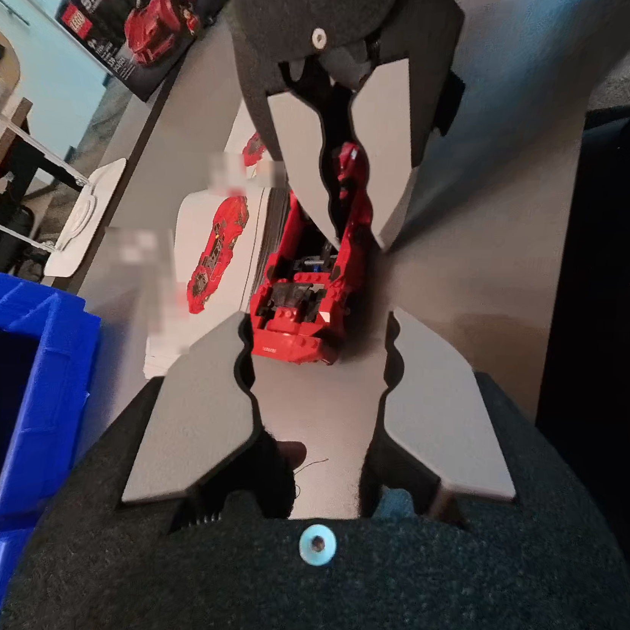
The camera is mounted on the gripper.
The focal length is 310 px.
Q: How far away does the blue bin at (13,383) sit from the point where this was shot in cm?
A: I'd estimate 37.4 centimeters.
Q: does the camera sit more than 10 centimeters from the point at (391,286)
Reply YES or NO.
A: YES
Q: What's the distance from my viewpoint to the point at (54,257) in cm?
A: The depth is 57.5 centimeters.
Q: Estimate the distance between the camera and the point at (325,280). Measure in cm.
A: Somewhere near 19.2 centimeters.
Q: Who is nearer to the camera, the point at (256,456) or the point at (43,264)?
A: The nearer one is the point at (256,456).
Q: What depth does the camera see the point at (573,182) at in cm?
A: Looks like 15.5 centimeters.
